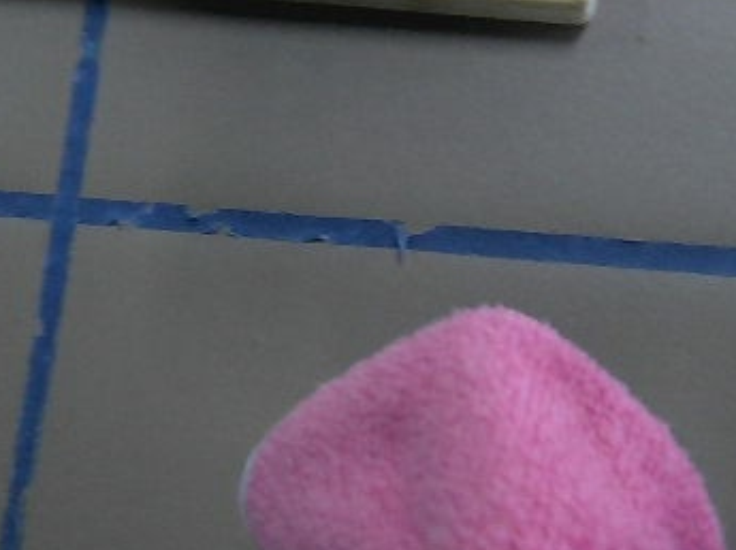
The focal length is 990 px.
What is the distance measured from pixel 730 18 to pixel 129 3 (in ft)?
0.717

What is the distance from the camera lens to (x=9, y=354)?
0.369 meters

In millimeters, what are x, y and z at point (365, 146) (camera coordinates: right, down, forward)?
(-1, -46, 353)

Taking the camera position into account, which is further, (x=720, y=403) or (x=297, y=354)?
(x=297, y=354)

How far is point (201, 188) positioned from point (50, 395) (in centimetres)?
9.3

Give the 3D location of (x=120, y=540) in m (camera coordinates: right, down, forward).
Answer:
(-0.087, 0.094, 0.349)

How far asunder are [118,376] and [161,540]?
2.38 inches

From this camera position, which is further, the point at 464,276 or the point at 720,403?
the point at 464,276

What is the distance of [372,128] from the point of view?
0.353 meters

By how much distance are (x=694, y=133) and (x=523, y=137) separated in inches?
2.25

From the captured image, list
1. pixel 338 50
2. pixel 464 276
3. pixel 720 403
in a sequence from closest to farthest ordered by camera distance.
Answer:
pixel 720 403, pixel 464 276, pixel 338 50

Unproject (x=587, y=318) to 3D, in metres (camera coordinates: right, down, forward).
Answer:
(0.074, 0.015, 0.327)

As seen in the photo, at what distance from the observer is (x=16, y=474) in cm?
36.1

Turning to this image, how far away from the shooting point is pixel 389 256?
345mm

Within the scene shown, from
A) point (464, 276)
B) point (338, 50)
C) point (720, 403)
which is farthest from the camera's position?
point (338, 50)

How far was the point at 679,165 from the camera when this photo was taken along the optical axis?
12.95 inches

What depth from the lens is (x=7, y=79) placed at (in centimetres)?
38.7

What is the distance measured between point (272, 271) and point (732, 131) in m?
0.165

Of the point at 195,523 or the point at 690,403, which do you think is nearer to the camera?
the point at 690,403

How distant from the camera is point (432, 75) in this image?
1.155ft

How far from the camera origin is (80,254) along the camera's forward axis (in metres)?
0.369

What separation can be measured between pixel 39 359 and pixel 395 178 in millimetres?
146

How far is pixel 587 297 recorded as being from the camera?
329 mm
